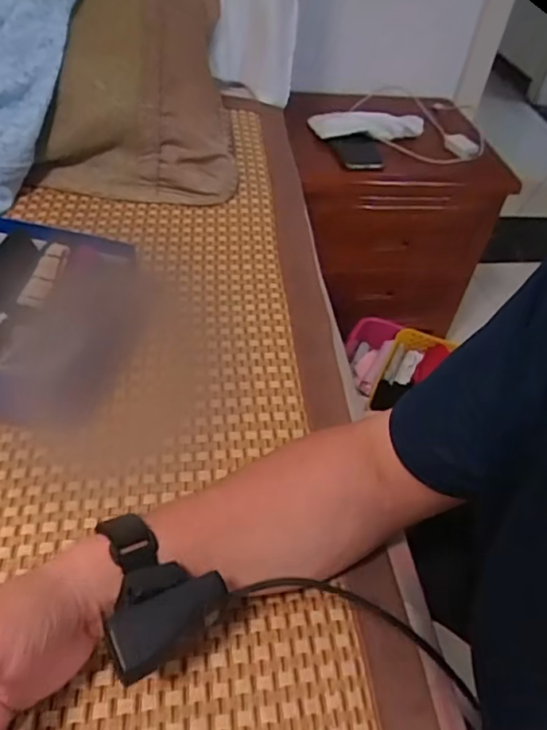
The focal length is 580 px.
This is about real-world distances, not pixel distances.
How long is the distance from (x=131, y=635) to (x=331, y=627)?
0.16 m

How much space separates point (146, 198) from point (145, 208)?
21 mm

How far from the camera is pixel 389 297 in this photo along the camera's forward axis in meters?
1.27

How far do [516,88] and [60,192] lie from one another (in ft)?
7.08

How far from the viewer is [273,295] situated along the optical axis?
64.0 centimetres

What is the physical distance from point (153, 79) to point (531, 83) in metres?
2.13

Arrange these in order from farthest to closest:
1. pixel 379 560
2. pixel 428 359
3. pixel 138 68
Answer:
pixel 428 359, pixel 138 68, pixel 379 560

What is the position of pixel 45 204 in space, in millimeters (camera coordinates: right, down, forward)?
(-283, -199, 717)

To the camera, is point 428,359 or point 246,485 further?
point 428,359

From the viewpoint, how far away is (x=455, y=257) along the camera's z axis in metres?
1.21

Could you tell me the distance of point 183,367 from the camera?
55.3 centimetres

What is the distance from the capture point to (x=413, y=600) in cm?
44.5

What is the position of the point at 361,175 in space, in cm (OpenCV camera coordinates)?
(15.6, -33.8, 102.8)

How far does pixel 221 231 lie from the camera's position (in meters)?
0.71

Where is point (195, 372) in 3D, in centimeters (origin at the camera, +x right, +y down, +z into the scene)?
(-7.5, 0.7, 55.2)

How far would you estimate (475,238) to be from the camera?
46.52 inches

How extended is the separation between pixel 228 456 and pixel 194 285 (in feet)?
0.75

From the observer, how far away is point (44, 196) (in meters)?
0.72

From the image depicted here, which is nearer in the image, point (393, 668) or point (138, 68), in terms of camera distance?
point (393, 668)

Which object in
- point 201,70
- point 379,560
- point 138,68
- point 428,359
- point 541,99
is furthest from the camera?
point 541,99

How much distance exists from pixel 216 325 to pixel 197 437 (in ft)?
0.46

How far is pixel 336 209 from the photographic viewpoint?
1040 mm

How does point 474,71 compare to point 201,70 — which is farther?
point 474,71
